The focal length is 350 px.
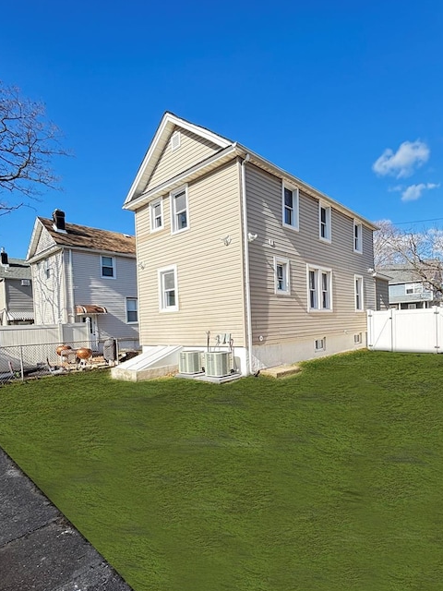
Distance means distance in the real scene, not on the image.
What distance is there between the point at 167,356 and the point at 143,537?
337 inches

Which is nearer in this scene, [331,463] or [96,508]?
[96,508]

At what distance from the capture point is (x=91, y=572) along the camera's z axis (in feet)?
5.46

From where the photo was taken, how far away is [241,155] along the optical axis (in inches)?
414

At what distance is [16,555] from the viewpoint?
190 centimetres

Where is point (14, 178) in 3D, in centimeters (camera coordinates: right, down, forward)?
(-913, -507, 1652)

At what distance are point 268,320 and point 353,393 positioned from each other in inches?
151

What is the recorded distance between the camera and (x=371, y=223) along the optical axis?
57.7 ft

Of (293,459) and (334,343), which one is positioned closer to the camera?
(293,459)

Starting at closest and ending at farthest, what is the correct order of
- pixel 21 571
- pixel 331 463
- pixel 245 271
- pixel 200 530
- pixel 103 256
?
pixel 21 571 < pixel 200 530 < pixel 331 463 < pixel 245 271 < pixel 103 256

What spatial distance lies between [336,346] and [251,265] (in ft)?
20.4

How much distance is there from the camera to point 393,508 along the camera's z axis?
10.6ft

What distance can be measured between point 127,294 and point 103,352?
565cm

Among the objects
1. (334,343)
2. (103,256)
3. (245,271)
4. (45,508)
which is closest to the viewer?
(45,508)

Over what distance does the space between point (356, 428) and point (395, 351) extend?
34.5 feet

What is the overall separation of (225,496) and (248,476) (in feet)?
1.74

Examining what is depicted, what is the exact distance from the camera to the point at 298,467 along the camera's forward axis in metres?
4.23

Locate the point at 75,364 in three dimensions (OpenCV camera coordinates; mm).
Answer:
(-6147, 2960, 14712)

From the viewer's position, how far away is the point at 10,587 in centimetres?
166

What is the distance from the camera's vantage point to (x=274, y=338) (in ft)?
36.1

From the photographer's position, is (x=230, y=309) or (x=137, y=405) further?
(x=230, y=309)

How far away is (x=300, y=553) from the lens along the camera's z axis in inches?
104

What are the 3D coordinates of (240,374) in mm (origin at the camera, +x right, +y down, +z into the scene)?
(581, 2372, 10063)
